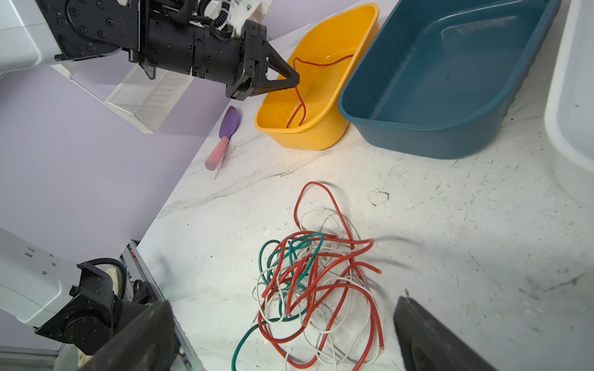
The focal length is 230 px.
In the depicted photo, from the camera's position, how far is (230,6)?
29.6 cm

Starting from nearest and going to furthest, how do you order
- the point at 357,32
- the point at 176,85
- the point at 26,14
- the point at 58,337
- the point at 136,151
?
the point at 26,14 < the point at 58,337 < the point at 357,32 < the point at 176,85 < the point at 136,151

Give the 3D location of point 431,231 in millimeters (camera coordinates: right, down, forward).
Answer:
(125, 40, 232)

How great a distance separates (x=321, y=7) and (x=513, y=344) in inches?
28.36

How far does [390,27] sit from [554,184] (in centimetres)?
24.6

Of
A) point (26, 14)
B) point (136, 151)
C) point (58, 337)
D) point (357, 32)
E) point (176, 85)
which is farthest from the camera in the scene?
point (136, 151)

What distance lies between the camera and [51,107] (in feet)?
1.512

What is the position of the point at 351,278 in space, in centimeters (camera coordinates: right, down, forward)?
(5.3, 8.7, 24.4)

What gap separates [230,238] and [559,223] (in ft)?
1.207

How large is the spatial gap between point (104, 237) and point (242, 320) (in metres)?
0.511

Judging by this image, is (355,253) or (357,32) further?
(357,32)

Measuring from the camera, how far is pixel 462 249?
213 millimetres

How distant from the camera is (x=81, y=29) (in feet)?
0.655

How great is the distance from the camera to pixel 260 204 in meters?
0.388

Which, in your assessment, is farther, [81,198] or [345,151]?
[81,198]

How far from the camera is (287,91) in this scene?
44.5cm

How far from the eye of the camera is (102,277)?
12.72 inches

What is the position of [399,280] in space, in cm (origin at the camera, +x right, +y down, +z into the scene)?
(9.4, 8.2, 22.7)

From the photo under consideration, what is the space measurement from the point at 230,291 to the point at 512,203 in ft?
1.069

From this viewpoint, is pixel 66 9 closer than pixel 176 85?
Yes

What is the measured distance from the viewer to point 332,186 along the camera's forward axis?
324mm

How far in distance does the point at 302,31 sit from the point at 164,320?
28.39 inches

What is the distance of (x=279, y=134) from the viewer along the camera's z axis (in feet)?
1.138
